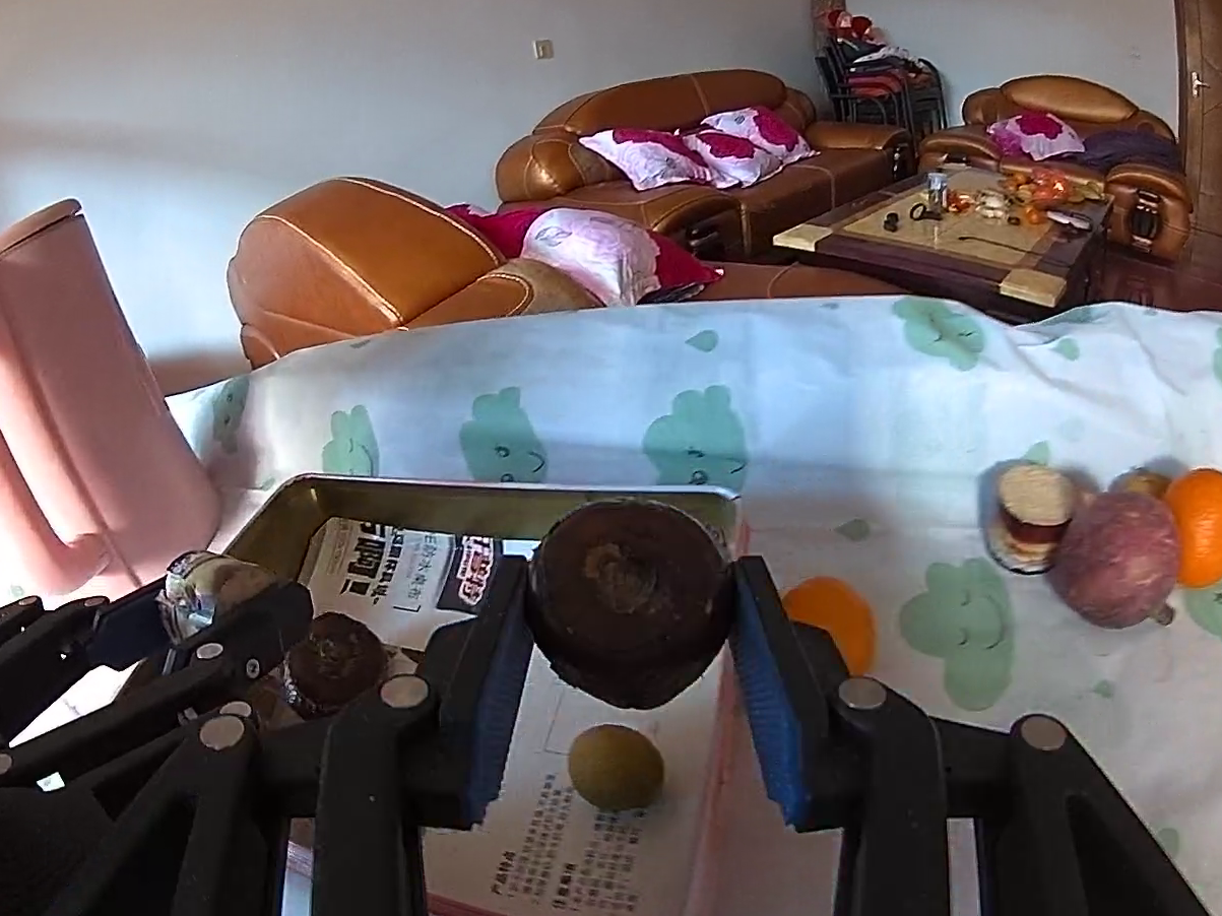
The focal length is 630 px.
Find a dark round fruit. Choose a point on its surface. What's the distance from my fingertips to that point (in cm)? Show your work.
Where the fingertips would meet: pixel (631, 585), depth ≈ 12.9 cm
Dark round fruit: pixel (628, 604), depth ≈ 10.3 cm
Forward = object depth - fingertip depth = 10.3 - 12.9 = -2.6 cm
Right of the fingertips ≈ -0.1 cm
Down from the fingertips ≈ -0.4 cm
Straight-line distance = √(forward² + right² + down²) = √((-2.6)² + (-0.1)² + (-0.4)²) = 2.6 cm
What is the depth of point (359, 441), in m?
0.316
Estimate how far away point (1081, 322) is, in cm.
24.5
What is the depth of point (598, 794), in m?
0.153
